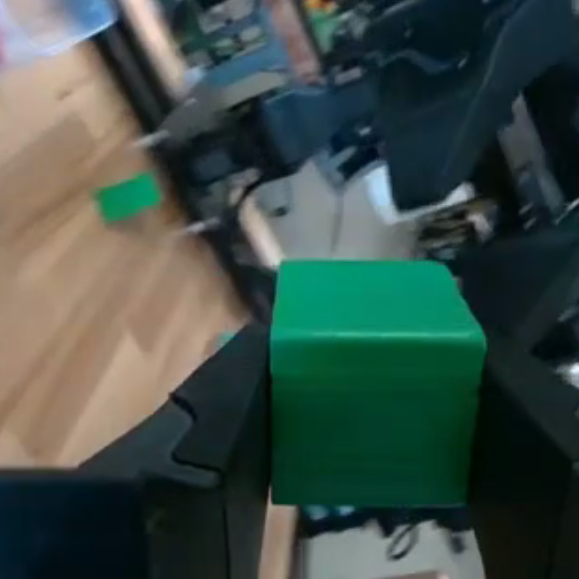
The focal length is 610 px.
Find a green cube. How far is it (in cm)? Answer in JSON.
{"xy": [374, 333], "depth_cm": 8.5}
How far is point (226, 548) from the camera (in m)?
0.067
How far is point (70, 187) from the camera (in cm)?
48.5
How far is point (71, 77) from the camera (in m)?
0.535
